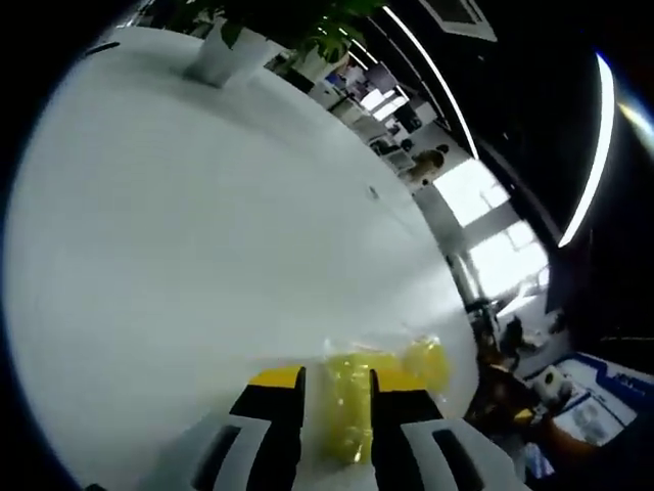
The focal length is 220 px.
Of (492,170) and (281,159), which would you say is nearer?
(281,159)

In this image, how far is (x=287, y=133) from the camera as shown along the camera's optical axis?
338 mm

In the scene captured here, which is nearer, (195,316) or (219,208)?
(195,316)

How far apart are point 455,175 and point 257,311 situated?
5.87m

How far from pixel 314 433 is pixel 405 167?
3407 mm

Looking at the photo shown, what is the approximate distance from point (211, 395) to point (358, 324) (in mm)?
168

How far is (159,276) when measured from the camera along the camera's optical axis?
101 millimetres

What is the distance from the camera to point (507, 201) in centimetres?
365.8

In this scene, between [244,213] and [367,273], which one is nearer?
[244,213]

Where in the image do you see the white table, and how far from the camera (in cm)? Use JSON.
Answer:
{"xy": [184, 256], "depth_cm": 12.0}

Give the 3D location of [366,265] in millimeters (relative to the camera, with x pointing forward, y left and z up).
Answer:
(309, -41, 1)

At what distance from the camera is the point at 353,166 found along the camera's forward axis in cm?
53.3

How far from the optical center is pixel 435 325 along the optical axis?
435mm

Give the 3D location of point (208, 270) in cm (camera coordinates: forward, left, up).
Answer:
(13.2, 9.0, -0.3)

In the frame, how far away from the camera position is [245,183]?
0.20 metres

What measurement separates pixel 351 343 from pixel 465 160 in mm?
6053

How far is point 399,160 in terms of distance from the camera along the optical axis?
284.5 cm

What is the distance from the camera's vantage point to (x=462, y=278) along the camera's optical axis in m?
2.06
